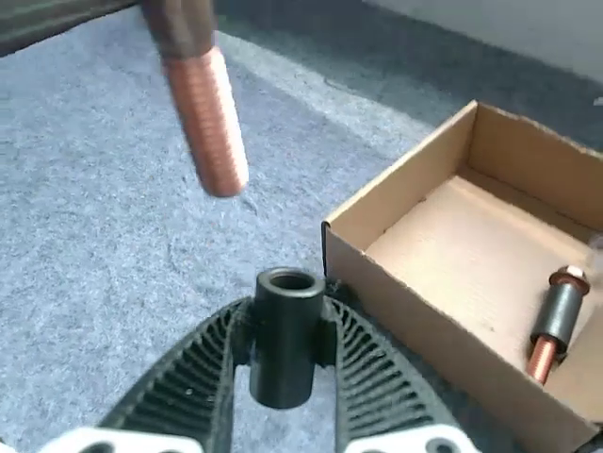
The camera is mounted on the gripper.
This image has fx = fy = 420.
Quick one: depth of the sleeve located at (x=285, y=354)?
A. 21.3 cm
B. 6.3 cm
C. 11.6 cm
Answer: C
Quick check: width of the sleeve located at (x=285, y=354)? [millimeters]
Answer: 17 mm
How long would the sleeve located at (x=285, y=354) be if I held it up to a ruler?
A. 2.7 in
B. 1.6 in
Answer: B
